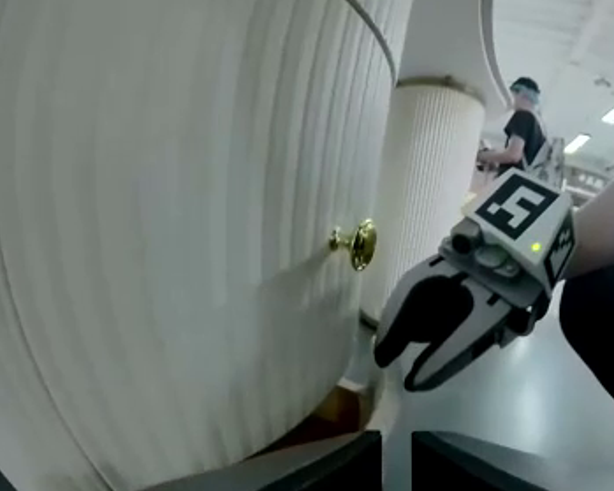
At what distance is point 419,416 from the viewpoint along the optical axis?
420 millimetres

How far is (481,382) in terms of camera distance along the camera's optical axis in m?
0.487

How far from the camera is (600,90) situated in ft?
5.809

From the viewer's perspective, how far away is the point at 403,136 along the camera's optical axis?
64.4cm

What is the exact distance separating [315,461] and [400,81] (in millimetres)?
793

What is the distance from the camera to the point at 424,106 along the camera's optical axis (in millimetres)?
599

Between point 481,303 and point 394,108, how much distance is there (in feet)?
2.106

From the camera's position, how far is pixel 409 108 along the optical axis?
2.051 feet

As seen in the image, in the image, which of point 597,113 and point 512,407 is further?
point 597,113

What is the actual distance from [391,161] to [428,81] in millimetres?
222

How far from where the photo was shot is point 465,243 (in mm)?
185

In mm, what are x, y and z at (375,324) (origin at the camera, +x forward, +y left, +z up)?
(751, -198, -235)

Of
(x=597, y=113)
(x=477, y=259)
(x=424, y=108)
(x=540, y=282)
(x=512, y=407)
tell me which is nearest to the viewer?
(x=540, y=282)

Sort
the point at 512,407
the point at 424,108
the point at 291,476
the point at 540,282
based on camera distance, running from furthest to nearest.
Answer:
the point at 424,108, the point at 512,407, the point at 540,282, the point at 291,476

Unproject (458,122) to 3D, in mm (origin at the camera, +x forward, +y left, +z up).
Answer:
(579, -349, 326)

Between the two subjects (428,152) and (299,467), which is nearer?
(299,467)

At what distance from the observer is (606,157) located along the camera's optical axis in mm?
2909

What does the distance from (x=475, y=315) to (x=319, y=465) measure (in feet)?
0.509

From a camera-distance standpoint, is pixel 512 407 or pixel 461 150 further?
pixel 461 150

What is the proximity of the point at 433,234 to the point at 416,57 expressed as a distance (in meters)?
0.436

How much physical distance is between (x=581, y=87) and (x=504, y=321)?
402.8 centimetres

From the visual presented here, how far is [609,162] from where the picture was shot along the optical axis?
2.972m

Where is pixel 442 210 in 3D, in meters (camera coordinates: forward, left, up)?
(0.642, -0.345, 0.105)
